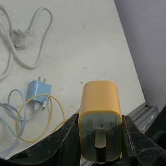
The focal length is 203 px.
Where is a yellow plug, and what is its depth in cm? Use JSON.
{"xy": [99, 118], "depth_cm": 12.0}
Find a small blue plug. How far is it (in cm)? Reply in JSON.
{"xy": [39, 89], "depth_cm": 41.7}
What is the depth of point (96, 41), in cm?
60.6
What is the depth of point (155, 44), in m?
0.72
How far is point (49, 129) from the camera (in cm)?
45.1
